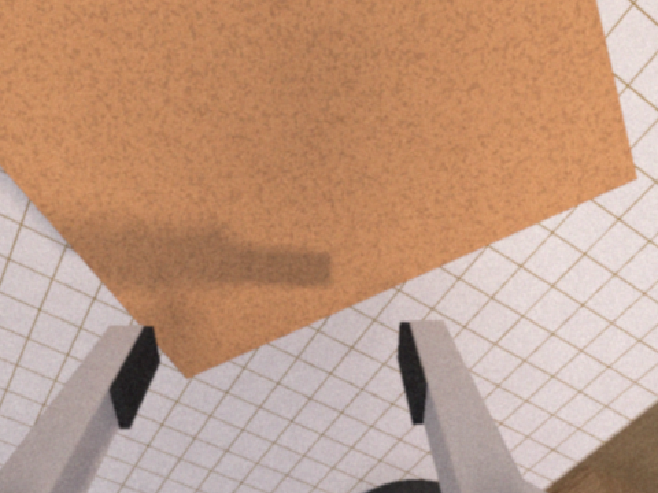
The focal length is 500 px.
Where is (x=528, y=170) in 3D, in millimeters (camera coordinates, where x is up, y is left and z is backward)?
(19, -49, -124)

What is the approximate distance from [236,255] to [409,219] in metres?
0.05

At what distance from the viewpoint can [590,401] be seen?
28.5cm

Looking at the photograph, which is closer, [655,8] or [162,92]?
[162,92]

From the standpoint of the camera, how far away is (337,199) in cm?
12.6

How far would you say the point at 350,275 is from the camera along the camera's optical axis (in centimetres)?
13.6

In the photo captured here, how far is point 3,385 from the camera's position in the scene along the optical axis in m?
0.27

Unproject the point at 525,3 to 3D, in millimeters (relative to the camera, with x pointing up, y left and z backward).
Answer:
(51, -41, -108)

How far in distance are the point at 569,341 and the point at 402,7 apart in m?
0.22

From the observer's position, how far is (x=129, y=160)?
0.12 metres

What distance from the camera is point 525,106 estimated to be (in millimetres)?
117

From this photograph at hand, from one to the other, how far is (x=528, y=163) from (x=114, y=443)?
28.5cm

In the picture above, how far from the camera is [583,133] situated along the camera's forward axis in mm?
120

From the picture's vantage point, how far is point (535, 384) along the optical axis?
279mm

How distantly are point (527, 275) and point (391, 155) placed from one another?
155 millimetres
